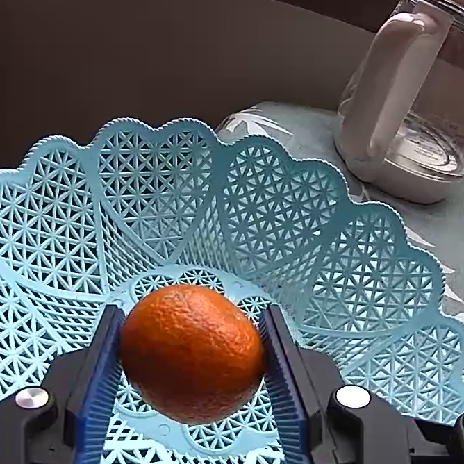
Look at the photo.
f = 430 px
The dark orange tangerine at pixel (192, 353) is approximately 0.034 metres in width.
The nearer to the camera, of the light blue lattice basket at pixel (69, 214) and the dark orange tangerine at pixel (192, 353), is the dark orange tangerine.
